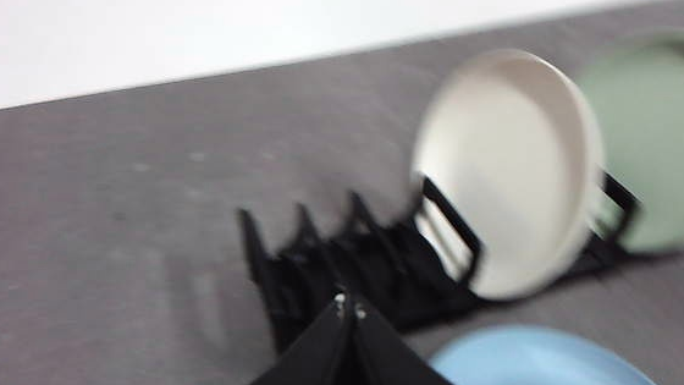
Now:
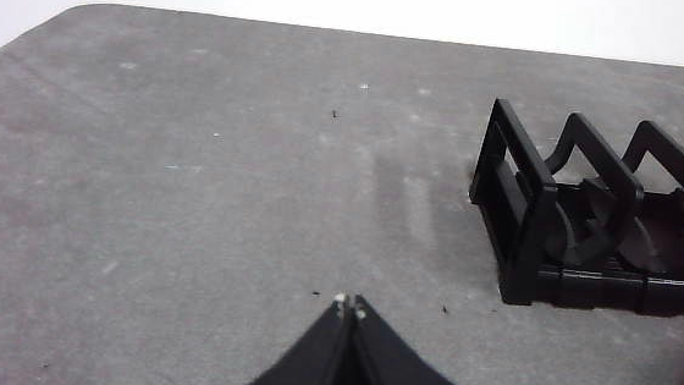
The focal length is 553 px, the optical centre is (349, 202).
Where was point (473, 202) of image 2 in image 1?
[253, 281]
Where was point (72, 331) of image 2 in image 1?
out of view
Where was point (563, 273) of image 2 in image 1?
hidden
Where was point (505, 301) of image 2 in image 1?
hidden
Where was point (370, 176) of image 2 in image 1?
[163, 285]
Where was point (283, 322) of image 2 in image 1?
out of view
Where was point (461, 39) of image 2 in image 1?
[224, 68]
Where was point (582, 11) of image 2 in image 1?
[320, 19]
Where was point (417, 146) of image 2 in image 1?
[199, 231]
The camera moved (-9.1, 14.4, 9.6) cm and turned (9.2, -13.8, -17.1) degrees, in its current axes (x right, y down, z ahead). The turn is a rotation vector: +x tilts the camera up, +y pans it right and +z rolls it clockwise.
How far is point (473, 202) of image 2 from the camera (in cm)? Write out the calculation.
In image 1: (253, 281)
Lens distortion: small
Corrected for the turn = (253, 281) rotated by (-9.2, 13.8, 17.1) degrees = (352, 359)
Disparity in y = 359 − 202 = 157 px
Pixels from centre = 359 − 202 = 157 px
Depth = (focal length × move down − pixels from centre × move ahead) ÷ disparity = (553 × 14.4 − 157 × 9.6) ÷ 157 = (7963.2 − 1507.2) ÷ 157 = 6456 ÷ 157 = 41.1 cm
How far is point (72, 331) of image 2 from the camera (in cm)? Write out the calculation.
In image 1: out of view, so can't triangulate
Depth by eye ≈ 27.0 cm
